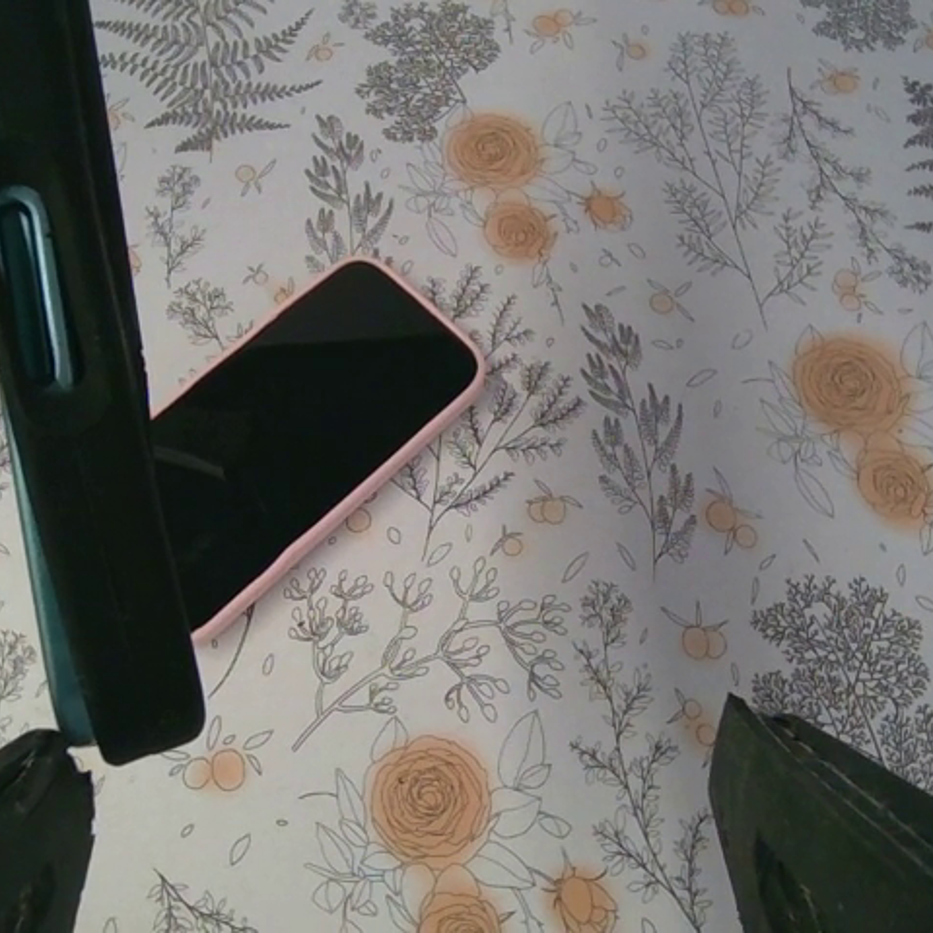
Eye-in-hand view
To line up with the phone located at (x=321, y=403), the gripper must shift left.
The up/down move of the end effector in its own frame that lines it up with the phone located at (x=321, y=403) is 3.4 centimetres down.
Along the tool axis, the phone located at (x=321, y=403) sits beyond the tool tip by 21.0 centimetres.
